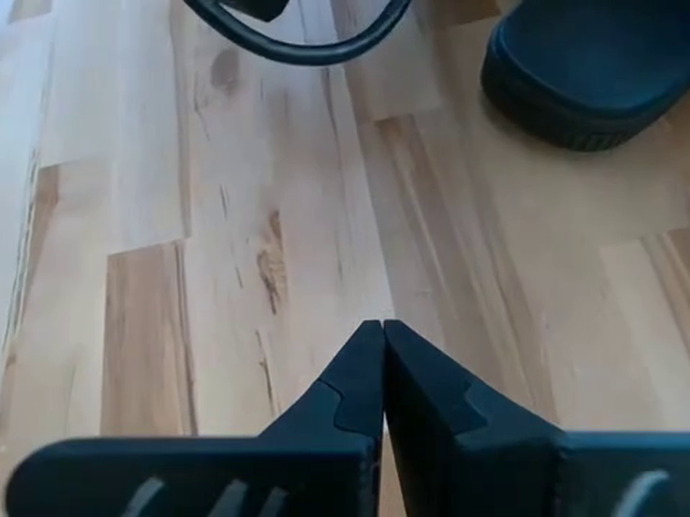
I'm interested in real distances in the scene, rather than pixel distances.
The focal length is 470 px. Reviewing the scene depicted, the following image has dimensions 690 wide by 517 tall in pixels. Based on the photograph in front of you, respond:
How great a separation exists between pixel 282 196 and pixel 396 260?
0.063 metres

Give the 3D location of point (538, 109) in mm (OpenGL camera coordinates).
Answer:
(79, 60, -190)

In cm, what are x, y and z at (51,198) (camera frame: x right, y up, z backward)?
(-15.4, 3.1, -24.3)

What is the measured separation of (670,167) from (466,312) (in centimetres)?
10.9

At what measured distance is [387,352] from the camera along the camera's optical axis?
8.7cm

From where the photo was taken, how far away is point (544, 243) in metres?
0.194

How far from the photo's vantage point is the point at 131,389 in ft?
0.646

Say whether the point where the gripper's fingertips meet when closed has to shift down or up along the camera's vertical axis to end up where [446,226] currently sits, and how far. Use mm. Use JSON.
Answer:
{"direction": "up", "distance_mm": 33}

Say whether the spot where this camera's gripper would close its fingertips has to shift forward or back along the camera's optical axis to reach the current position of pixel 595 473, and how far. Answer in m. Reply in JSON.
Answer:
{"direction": "back", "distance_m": 0.074}

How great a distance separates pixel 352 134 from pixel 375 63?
4.5 cm

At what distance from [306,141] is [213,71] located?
0.076m

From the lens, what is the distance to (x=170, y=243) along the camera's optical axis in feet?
0.725

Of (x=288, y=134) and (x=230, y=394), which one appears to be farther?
(x=288, y=134)

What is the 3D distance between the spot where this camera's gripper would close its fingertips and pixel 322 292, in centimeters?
9.3

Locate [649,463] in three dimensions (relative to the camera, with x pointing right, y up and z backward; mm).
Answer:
(23, -16, -35)

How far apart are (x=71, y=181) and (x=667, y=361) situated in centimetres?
28.4

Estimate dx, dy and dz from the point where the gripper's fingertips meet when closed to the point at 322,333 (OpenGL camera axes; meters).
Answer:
(-0.019, -0.012, -0.084)

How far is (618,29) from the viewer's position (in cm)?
19.6

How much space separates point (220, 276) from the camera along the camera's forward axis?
0.690 ft

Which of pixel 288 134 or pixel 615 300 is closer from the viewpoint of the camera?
pixel 615 300

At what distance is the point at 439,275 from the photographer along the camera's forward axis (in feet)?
0.641

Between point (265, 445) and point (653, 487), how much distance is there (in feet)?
0.099

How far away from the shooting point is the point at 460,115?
0.223 metres

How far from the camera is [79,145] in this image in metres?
0.253

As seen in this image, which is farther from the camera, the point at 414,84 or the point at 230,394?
the point at 414,84
